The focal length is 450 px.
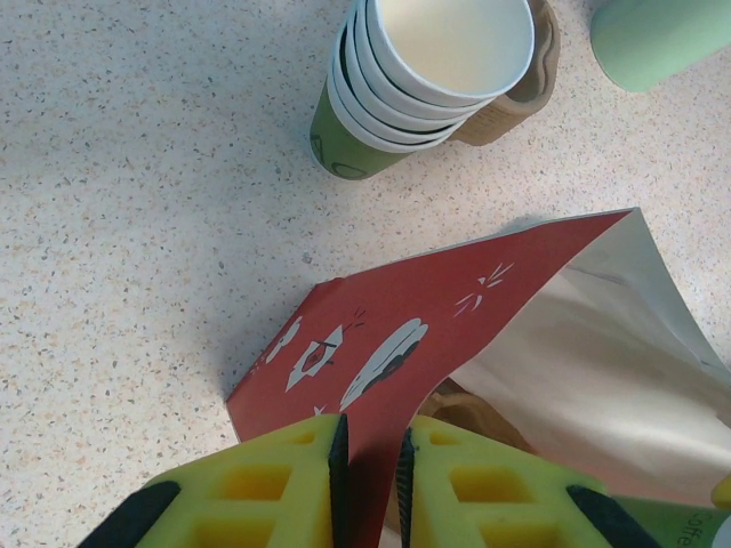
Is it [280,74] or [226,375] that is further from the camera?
[280,74]

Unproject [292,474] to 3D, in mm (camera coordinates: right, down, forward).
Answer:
(-11, 30, 66)

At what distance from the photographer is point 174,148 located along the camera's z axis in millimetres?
320

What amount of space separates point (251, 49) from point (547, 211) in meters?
0.305

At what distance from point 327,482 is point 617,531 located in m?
0.038

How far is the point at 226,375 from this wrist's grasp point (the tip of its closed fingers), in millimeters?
247

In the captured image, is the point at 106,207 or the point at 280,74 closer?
the point at 106,207

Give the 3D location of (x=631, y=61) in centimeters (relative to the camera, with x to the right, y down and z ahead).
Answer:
(27.8, -22.2, 46.0)

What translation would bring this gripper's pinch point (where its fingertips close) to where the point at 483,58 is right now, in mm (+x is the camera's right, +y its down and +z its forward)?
(60, -145, 136)

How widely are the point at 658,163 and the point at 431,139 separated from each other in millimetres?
388

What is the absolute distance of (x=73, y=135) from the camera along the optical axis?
0.979 feet

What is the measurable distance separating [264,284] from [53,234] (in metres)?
0.141

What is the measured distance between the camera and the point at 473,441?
2.99 inches

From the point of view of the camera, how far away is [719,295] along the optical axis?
51.2cm

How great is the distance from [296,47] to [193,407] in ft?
0.952

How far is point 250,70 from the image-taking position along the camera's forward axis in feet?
1.137

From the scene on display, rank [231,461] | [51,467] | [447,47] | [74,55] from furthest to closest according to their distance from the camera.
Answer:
[74,55]
[51,467]
[447,47]
[231,461]

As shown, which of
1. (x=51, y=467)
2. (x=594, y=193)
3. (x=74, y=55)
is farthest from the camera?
(x=594, y=193)

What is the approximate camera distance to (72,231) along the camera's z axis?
0.292 metres

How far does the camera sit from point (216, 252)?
323mm

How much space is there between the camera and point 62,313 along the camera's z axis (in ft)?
0.935

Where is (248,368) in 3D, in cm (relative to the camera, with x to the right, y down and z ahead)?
(-8.5, 6.9, 32.1)

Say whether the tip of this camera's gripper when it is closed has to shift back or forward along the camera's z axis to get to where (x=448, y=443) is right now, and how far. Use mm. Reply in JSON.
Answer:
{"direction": "back", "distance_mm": 17}

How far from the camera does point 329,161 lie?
0.326 m

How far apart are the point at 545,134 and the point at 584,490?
1.468 feet

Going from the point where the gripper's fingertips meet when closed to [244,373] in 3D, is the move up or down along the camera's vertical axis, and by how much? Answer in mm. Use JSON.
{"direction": "down", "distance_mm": 38}

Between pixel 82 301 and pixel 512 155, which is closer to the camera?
pixel 82 301
